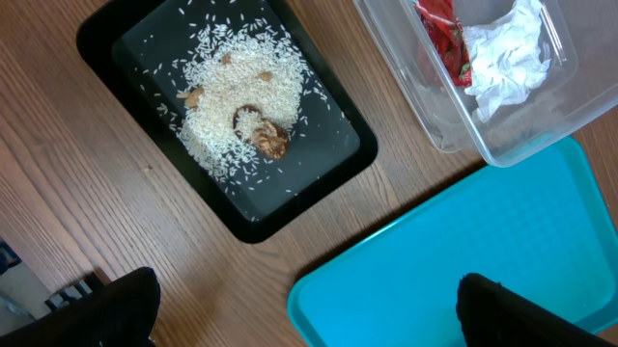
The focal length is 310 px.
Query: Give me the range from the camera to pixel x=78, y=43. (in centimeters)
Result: 30.2 cm or so.
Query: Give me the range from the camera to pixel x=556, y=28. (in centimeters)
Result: 34.1 cm or so.
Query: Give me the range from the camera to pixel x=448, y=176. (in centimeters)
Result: 38.5 cm or so.
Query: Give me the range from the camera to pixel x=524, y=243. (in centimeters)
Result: 41.2 cm or so.
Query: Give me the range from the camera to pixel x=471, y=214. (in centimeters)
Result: 39.6 cm or so.
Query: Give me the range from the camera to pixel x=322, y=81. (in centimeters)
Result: 34.5 cm or so.
